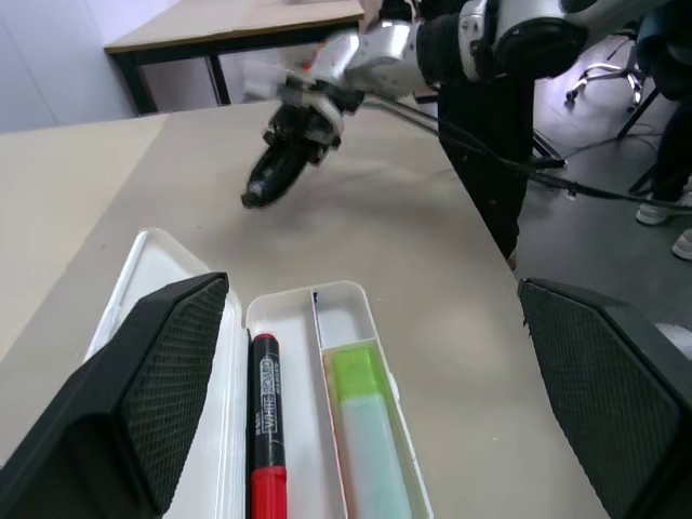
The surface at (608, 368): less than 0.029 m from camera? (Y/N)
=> N
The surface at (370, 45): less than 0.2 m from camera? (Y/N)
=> N
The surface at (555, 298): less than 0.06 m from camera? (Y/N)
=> N
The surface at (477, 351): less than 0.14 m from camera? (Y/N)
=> N
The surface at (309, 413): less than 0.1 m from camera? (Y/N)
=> N
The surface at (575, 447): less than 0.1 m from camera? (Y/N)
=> Y
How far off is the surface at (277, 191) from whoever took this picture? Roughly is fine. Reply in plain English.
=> The camera is 0.40 m from the surface at (277, 191).
